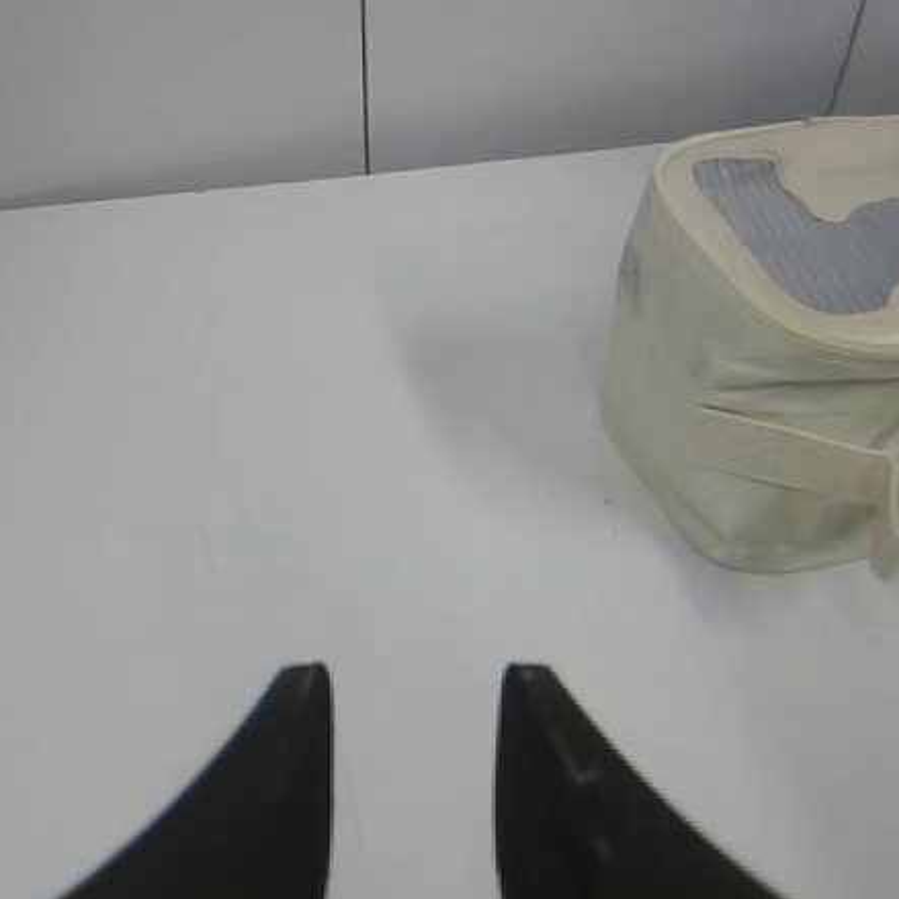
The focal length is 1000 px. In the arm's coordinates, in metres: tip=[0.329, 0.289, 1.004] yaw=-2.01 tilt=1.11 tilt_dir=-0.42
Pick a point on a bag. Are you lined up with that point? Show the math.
Bag: pixel (758, 474)
Where the gripper would land if it went straight down: below the picture
Gap right in the picture ≈ 0.143 m
Gap up in the picture ≈ 0.232 m
Picture right, in the arm's axes = (cos(yaw), sin(yaw)) = (cos(-2.01), sin(-2.01)) = (-0.425, -0.905)
Picture up, in the arm's axes = (-sin(yaw), cos(yaw)) = (0.905, -0.425)
Move = gap right × picture right + gap up × picture up = 0.143 × (-0.425, -0.905) + 0.232 × (0.905, -0.425) = (0.149, -0.228) m
Goal = tip + move = (0.329, 0.289) + (0.149, -0.228) = (0.478, 0.061) m
Distance to move = √(0.149² + (-0.228)²) = 0.272 m
Lined up (within 0.02 m)? 0.272 ≥ 0.02, so no
